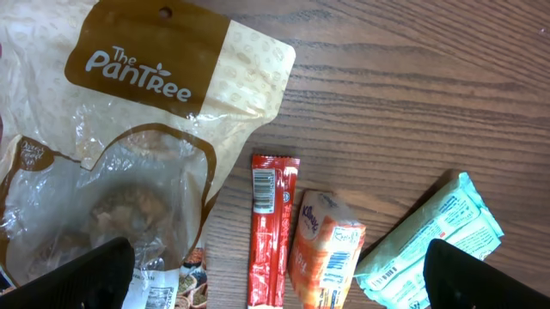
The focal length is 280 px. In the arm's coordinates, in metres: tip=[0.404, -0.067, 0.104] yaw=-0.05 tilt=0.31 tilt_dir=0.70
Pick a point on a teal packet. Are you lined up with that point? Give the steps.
Teal packet: pixel (453, 219)
Going straight down, the gripper lands at: (238, 165)
Offset right in the picture: about 0.169 m
Offset up in the picture: about -0.048 m
Picture right, in the arm's axes = (cos(yaw), sin(yaw)) = (cos(-0.05), sin(-0.05)) = (0.999, -0.050)
Picture up, in the arm's axes = (-sin(yaw), cos(yaw)) = (0.050, 0.999)
Move = offset right * picture right + offset up * picture up = 0.169 * (0.999, -0.050) + (-0.048) * (0.050, 0.999) = (0.166, -0.056) m
Goal = tip + move = (0.404, -0.067) + (0.166, -0.056) = (0.570, -0.123) m
Distance to move = sqrt(0.166^2 + (-0.056)^2) = 0.175 m
Lined up (within 0.02 m)? 0.175 >= 0.02, so no
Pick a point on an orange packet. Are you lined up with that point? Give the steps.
Orange packet: pixel (329, 237)
Going straight down, the gripper lands at: (238, 165)
Offset right in the picture: about 0.049 m
Offset up in the picture: about -0.034 m
Picture right, in the arm's axes = (cos(yaw), sin(yaw)) = (cos(-0.05), sin(-0.05)) = (0.999, -0.050)
Picture up, in the arm's axes = (-sin(yaw), cos(yaw)) = (0.050, 0.999)
Move = offset right * picture right + offset up * picture up = 0.049 * (0.999, -0.050) + (-0.034) * (0.050, 0.999) = (0.047, -0.036) m
Goal = tip + move = (0.404, -0.067) + (0.047, -0.036) = (0.451, -0.103) m
Distance to move = sqrt(0.047^2 + (-0.036)^2) = 0.059 m
Lined up (within 0.02 m)? 0.059 >= 0.02, so no
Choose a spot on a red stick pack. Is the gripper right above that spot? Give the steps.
Red stick pack: pixel (273, 168)
Going straight down, the gripper lands at: (238, 165)
Offset right in the picture: about 0.023 m
Offset up in the picture: about -0.001 m
Picture right, in the arm's axes = (cos(yaw), sin(yaw)) = (cos(-0.05), sin(-0.05)) = (0.999, -0.050)
Picture up, in the arm's axes = (-sin(yaw), cos(yaw)) = (0.050, 0.999)
Move = offset right * picture right + offset up * picture up = 0.023 * (0.999, -0.050) + (-0.001) * (0.050, 0.999) = (0.023, -0.002) m
Goal = tip + move = (0.404, -0.067) + (0.023, -0.002) = (0.427, -0.069) m
Distance to move = sqrt(0.023^2 + (-0.002)^2) = 0.023 m
Lined up (within 0.02 m)? 0.023 >= 0.02, so no
